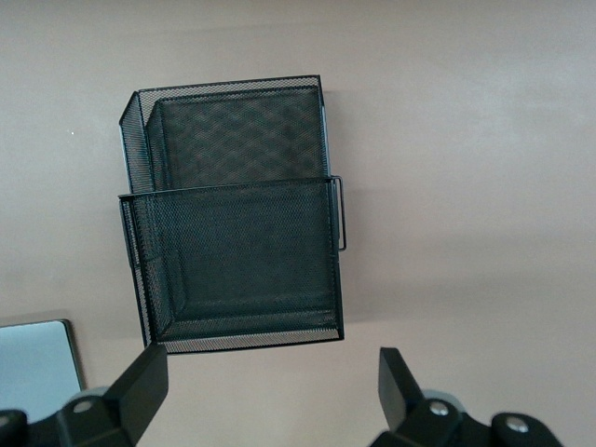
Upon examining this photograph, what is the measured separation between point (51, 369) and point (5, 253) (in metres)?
0.206

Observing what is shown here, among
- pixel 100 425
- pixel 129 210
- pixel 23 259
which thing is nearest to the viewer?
pixel 100 425

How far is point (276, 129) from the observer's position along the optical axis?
546mm

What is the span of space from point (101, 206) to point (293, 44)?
387 mm

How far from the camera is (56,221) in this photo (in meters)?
0.568

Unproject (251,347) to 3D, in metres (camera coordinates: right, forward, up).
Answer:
(-0.059, 0.437, -0.149)

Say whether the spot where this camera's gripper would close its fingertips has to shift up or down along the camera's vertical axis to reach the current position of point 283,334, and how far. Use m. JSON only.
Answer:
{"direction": "down", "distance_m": 0.078}

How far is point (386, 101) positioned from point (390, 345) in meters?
0.394

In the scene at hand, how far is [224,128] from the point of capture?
0.544 m

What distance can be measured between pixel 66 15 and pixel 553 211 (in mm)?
799

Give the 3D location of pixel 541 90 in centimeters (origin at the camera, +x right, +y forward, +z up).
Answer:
(36.5, 54.0, 20.3)

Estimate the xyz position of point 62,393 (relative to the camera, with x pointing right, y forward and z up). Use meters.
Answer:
(-0.405, 0.608, -0.287)

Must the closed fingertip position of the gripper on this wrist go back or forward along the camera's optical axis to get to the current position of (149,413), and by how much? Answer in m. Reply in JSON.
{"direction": "back", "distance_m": 0.033}

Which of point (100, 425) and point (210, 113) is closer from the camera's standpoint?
point (100, 425)

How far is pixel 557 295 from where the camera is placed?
59.1 centimetres

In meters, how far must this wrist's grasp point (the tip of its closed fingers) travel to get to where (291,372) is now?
0.486

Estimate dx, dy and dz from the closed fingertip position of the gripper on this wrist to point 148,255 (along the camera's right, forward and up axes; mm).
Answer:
(-185, 299, 20)

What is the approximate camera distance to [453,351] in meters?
0.606

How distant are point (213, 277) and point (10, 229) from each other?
0.333m

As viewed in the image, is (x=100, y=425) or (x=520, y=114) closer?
(x=100, y=425)

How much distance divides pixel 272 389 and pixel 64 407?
1.836 feet

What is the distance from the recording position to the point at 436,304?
1.944 ft

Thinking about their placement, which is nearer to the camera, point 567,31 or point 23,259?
point 567,31

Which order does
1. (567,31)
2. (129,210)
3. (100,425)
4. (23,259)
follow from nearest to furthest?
(100,425) → (129,210) → (567,31) → (23,259)

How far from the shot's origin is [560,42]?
1.738 feet

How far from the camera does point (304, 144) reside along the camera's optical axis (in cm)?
55.0

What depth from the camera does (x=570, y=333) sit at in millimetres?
601
